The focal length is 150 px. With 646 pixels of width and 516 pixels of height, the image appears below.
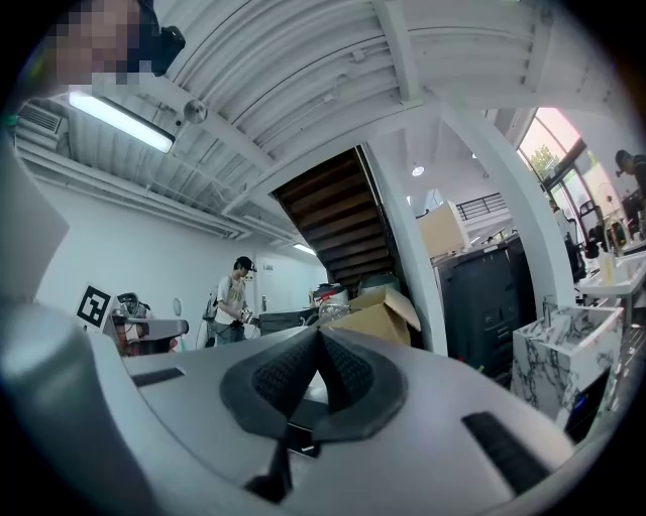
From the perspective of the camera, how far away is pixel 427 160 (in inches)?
186.08

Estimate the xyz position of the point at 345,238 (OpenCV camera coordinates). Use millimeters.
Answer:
(398, -284, 2547)

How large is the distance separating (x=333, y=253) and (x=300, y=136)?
77.60 inches

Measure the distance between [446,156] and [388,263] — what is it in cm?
552.3

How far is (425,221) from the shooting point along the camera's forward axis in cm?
207.5

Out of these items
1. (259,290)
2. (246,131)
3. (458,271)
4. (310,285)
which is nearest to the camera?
(458,271)

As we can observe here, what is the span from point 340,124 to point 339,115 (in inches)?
5.54

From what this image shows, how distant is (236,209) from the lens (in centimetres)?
239.1

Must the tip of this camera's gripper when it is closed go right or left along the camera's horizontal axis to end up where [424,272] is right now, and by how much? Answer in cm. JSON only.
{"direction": "right", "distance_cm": 71.5}

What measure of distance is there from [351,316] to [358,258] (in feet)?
6.70

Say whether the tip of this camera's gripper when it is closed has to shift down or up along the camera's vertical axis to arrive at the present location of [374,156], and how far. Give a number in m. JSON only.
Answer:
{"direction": "up", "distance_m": 1.020}

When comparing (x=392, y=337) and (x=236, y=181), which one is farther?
(x=236, y=181)

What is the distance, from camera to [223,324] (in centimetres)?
147.3

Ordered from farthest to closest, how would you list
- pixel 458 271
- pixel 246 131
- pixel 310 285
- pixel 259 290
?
pixel 310 285, pixel 259 290, pixel 246 131, pixel 458 271

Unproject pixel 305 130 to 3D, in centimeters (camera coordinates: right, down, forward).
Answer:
(-18.7, -138.8, 141.3)

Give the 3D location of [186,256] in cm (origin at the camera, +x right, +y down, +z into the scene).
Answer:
(-228.6, 2.4, 206.8)

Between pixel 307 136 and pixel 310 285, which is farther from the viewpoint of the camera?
pixel 310 285

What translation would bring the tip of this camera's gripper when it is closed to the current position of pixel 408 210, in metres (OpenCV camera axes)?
(0.671, -0.400, 0.955)

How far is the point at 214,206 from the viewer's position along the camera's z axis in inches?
89.11

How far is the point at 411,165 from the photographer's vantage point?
16.633 ft

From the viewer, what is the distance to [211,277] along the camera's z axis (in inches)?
92.19

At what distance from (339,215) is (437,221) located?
1.51 meters

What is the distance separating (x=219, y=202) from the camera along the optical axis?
2195 millimetres

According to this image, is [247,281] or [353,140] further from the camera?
[247,281]

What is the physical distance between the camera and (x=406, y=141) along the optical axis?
4.05 meters

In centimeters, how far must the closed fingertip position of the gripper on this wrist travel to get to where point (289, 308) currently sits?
383.6

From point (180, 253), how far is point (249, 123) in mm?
2246
